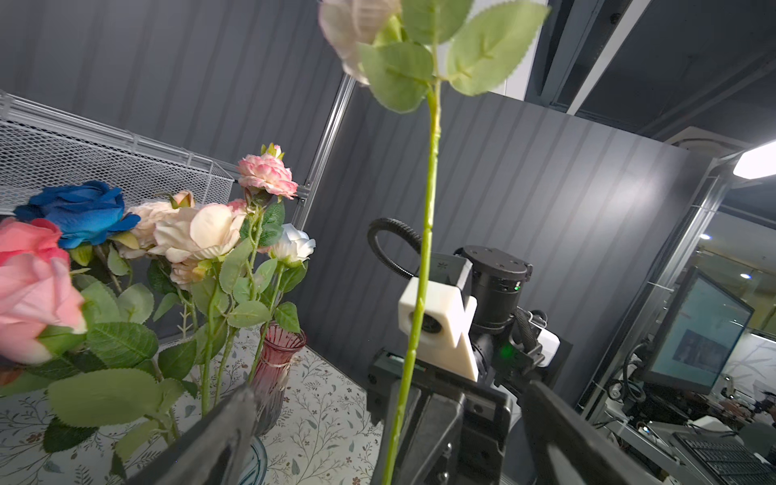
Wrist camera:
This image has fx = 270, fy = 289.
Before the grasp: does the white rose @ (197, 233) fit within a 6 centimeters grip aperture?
Yes.

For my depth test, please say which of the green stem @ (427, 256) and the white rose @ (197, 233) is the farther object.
The white rose.

